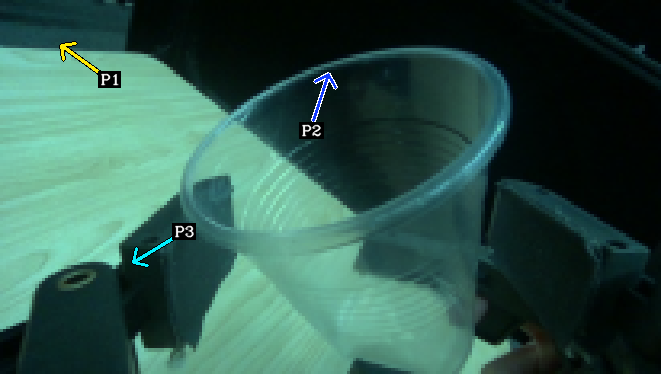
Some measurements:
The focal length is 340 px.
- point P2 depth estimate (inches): 3.7
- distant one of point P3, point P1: point P1
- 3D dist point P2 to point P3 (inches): 2.6
